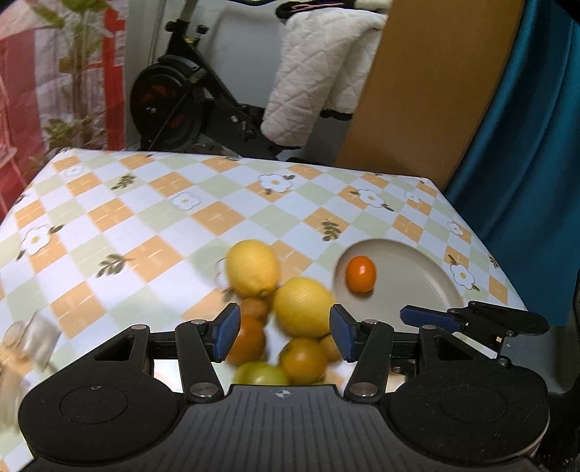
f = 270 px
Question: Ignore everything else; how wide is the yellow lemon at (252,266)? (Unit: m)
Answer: 0.052 metres

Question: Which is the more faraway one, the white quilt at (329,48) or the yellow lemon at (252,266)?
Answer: the white quilt

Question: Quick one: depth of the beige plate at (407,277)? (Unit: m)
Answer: 0.344 metres

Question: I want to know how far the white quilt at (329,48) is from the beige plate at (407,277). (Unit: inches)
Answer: 25.6 inches

